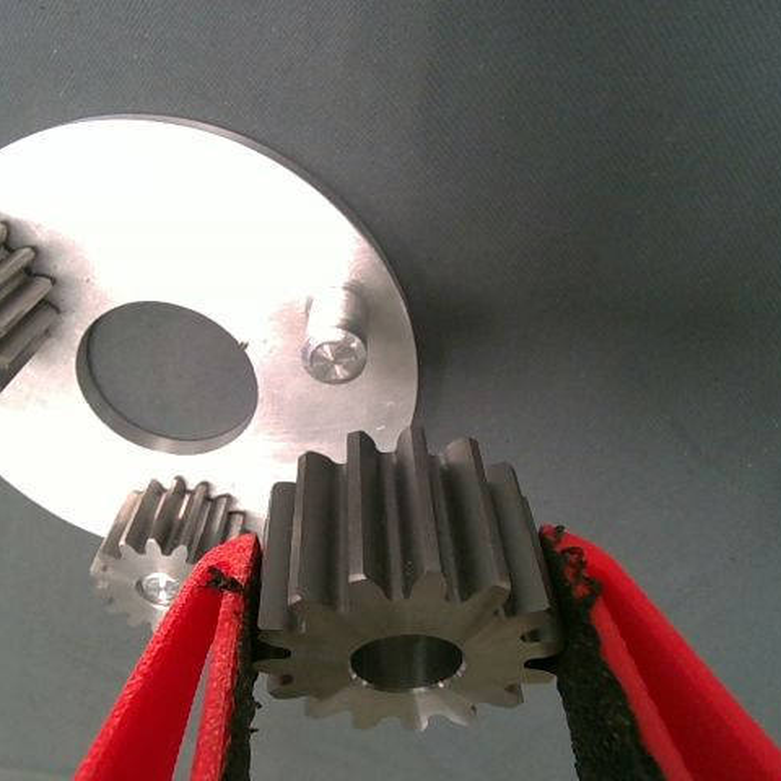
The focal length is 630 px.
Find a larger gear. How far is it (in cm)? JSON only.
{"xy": [405, 606], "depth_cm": 7.6}
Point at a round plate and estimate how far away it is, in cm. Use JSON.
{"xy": [137, 207], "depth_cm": 14.1}
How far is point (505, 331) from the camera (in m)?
0.162
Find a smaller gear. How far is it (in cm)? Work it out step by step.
Pixel: (163, 529)
Edge pixels: (106, 600), (208, 488)
Apparent size = √((208 − 106)² + (600 − 488)²) = 151 px
Real size ≈ 4.1 cm
Distance from the camera = focal length × real size / apparent size = 630 × 4.1 / 151 = 17.1 cm
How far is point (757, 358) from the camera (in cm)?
16.7
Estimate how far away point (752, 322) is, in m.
0.161
